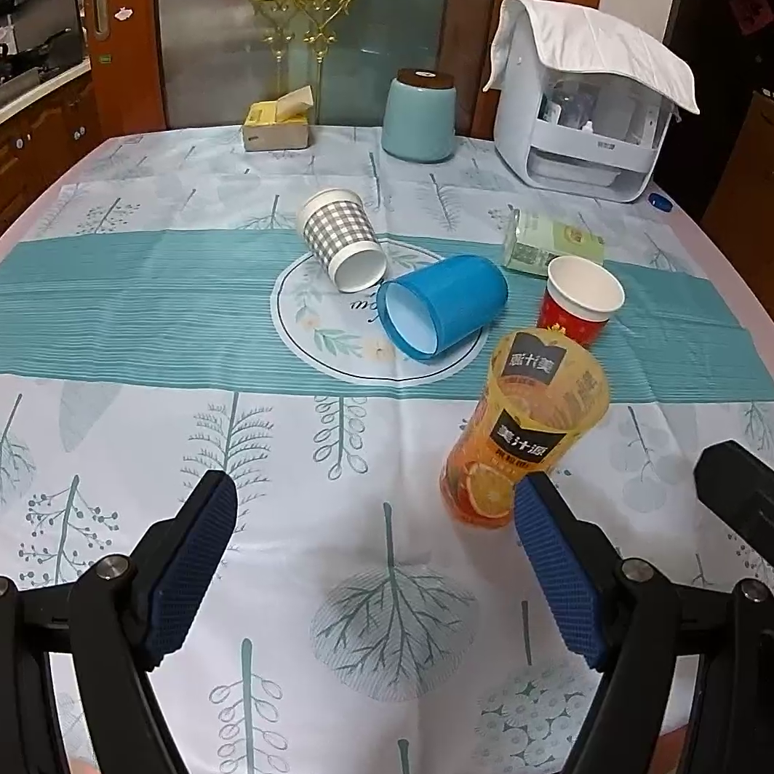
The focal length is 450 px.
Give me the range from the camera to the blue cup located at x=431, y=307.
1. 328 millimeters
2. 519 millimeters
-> 1.
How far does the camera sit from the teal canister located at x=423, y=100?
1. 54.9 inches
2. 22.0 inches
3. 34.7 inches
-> 2.
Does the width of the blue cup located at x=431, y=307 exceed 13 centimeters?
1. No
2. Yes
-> 1.
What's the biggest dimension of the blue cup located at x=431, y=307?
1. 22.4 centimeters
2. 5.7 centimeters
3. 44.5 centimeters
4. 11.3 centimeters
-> 4.
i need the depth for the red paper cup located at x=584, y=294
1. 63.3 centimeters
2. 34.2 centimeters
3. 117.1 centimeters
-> 2.
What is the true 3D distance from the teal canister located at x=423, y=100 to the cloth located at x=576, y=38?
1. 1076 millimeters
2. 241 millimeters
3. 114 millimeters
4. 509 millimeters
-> 2.
